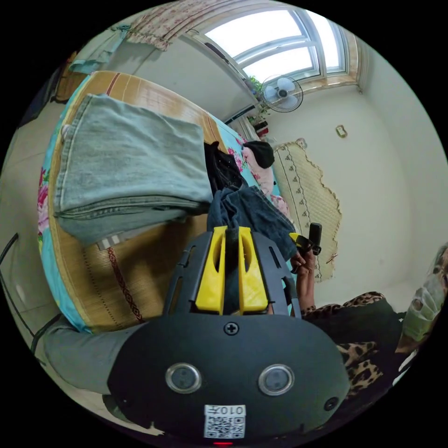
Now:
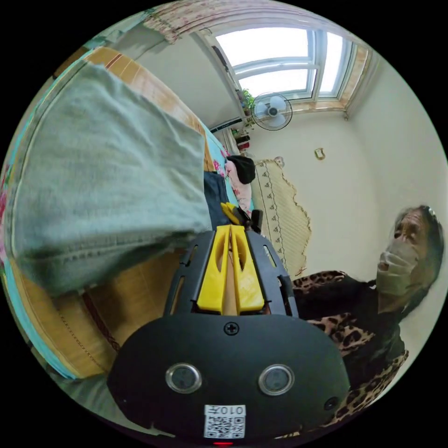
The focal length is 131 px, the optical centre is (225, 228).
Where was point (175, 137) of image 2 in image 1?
[173, 131]
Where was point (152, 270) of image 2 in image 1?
[167, 238]
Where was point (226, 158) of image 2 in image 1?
[242, 145]
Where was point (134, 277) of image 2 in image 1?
[151, 242]
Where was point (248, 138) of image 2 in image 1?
[265, 124]
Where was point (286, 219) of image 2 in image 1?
[314, 203]
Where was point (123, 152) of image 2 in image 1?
[134, 148]
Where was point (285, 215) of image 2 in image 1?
[313, 199]
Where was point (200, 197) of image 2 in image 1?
[202, 175]
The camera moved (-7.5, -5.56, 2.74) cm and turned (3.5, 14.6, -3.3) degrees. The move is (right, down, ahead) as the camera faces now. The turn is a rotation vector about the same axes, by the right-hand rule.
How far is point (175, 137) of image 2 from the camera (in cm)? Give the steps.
Match in image 1: (173, 131)
Lens distortion: too large to triangulate
Depth by eye: about 18.9 cm
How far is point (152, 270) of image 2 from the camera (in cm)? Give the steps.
Match in image 1: (167, 238)
Lens distortion: too large to triangulate
Depth by eye: about 24.6 cm
